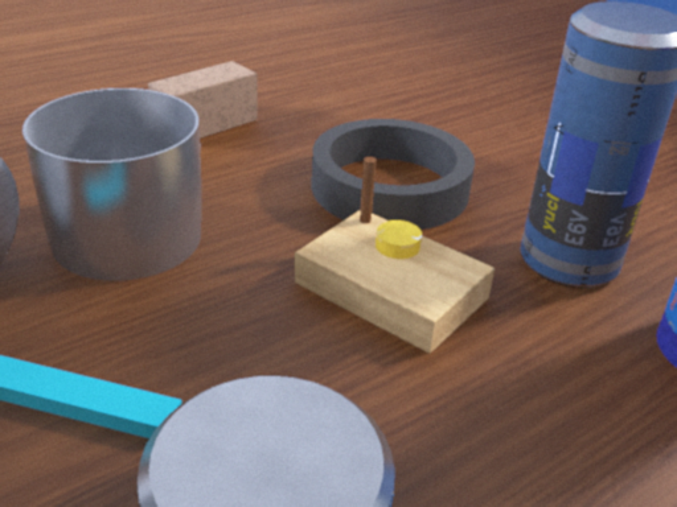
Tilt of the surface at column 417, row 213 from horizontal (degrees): 90°
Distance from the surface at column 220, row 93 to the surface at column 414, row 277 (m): 0.217 meters
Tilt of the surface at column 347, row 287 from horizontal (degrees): 89°
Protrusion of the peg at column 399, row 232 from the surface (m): 0.008 meters
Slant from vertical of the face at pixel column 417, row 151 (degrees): 0°
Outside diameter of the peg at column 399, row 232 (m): 0.023 meters
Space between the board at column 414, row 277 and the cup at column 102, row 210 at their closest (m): 0.058 meters
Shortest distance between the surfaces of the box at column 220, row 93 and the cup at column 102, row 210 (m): 0.066 meters
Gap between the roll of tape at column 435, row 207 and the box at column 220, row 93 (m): 0.076 meters
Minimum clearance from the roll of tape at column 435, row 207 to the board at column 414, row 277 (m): 0.011 meters
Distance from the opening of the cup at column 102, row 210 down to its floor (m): 0.066 meters
